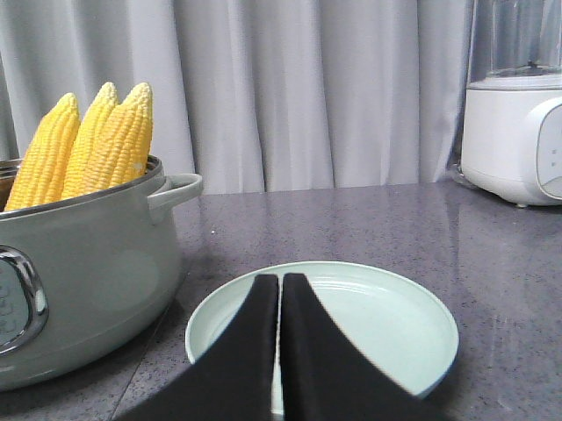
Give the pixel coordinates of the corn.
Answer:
[89,145]

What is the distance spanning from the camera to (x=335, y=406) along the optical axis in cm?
6.2

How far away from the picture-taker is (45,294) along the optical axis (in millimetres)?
282

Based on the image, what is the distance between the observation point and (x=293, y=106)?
0.775 meters

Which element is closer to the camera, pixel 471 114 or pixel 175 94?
pixel 471 114

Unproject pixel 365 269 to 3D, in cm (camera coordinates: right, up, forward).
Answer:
(7.9, -6.6, 40.7)

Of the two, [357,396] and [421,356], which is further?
[421,356]

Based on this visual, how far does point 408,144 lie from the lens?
77.8 cm

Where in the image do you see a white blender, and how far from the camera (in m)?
(514, 132), 0.588 m

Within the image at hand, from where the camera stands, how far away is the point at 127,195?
324 mm

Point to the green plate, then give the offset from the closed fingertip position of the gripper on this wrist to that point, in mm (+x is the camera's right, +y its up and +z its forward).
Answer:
(386, 325), offset (83, -70, 225)

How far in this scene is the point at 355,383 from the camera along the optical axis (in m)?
0.069

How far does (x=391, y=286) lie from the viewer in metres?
0.381

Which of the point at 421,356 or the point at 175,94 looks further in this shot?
the point at 175,94

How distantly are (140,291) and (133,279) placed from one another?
0.043 ft

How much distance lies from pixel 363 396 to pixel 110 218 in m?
0.280

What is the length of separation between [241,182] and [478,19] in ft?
1.558

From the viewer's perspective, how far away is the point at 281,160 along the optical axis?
2.653 feet

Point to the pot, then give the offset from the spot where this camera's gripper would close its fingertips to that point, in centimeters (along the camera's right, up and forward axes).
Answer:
(80, 264), offset (-13.5, -1.4, 17.5)

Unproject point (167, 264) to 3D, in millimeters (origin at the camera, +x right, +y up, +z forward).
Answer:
(-97, -56, 373)

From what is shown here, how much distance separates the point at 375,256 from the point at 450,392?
0.221m
